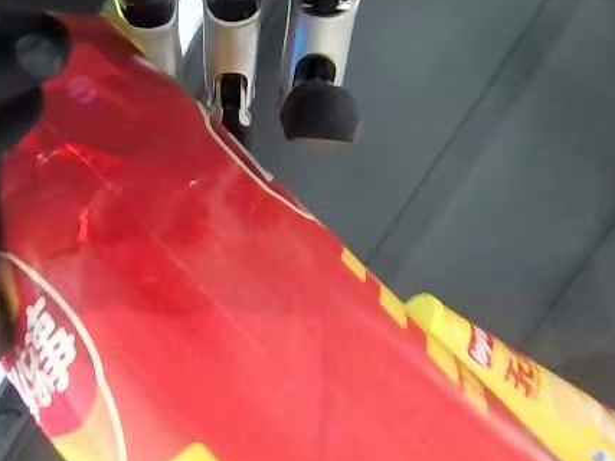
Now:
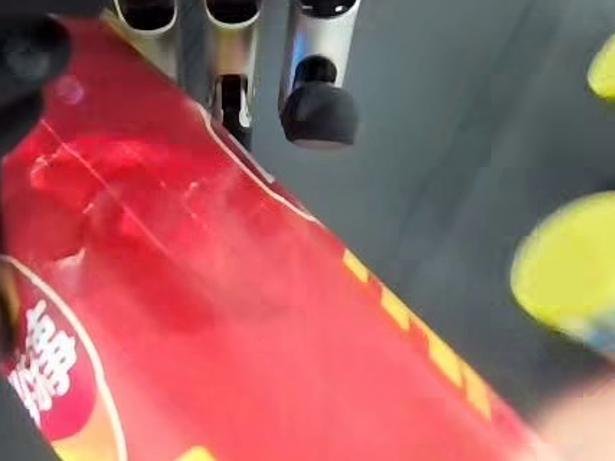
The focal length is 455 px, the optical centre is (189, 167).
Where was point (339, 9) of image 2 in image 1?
on the gripper
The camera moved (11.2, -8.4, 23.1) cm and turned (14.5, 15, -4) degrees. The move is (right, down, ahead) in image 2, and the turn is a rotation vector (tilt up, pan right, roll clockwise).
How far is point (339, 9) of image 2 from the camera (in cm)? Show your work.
In image 1: it moves with the camera, so can't triangulate
Depth by eye ≈ 12.3 cm
